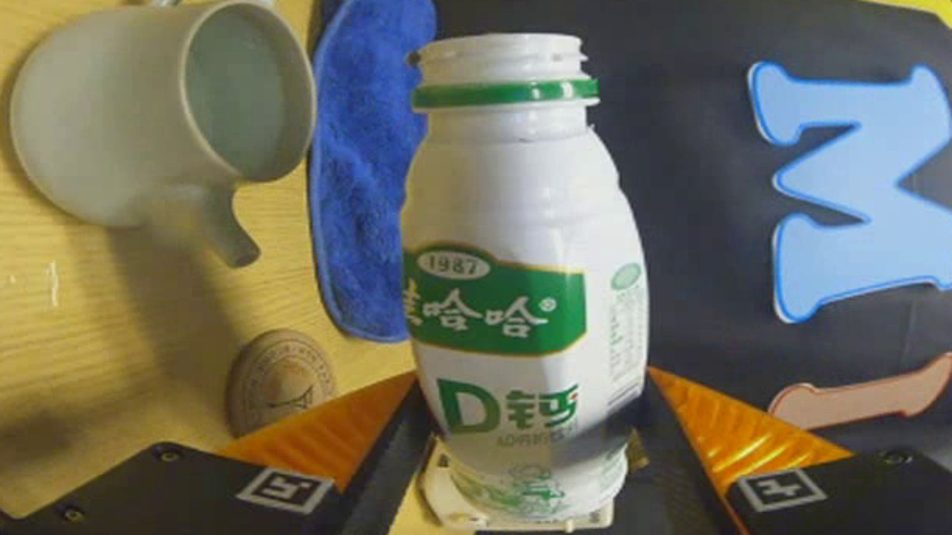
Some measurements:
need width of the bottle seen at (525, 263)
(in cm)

Around 5.5 cm

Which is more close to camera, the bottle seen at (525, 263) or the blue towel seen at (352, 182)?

The bottle

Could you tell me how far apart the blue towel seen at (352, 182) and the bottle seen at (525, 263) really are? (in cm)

Around 22.6 cm

